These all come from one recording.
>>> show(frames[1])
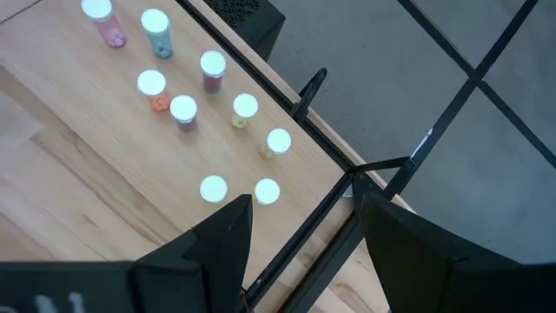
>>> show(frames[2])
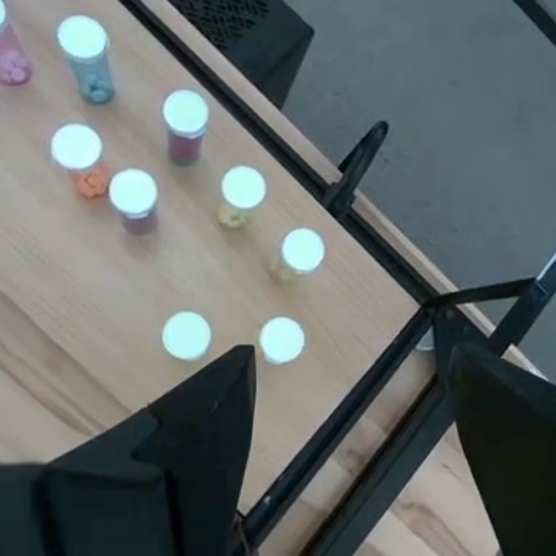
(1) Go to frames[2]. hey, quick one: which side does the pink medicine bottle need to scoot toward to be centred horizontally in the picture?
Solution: Right.
